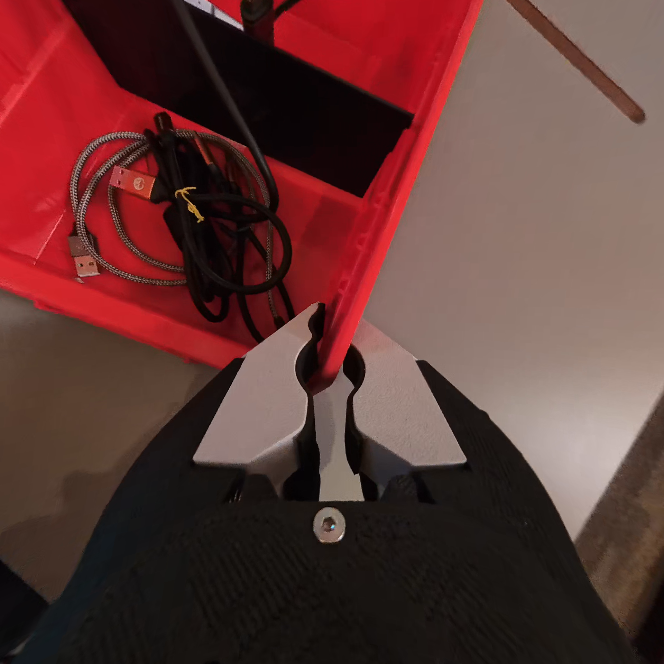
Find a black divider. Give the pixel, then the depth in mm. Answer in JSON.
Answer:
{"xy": [251, 100], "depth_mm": 159}

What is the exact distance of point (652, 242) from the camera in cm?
25.2

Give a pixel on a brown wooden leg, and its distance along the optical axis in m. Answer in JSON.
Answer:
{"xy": [574, 61], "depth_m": 0.267}

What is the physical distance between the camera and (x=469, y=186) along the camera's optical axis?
0.770 ft

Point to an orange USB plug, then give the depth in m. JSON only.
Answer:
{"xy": [132, 183], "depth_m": 0.178}

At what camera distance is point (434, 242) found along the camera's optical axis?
0.22 metres

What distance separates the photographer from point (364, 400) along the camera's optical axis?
80mm

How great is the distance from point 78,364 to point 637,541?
1.59 m

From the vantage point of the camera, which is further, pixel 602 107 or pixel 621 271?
pixel 602 107

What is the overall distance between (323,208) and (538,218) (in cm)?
18.7

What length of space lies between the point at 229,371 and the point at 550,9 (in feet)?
1.47

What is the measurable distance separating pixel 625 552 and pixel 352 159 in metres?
1.51

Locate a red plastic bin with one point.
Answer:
(388,180)

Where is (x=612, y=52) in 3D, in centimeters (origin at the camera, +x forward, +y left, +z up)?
(27.5, -27.7, 27.6)

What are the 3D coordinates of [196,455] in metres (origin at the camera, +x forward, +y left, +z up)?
(0.066, 0.032, -0.029)

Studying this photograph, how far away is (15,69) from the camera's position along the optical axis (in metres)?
0.14

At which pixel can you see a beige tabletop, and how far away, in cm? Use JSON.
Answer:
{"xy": [503, 251], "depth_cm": 23.1}

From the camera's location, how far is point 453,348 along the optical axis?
8.41 inches

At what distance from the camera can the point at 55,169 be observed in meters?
0.17

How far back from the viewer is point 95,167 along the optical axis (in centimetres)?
18.5

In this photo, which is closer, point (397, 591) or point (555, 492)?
point (397, 591)

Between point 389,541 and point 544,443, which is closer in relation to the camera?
point 389,541
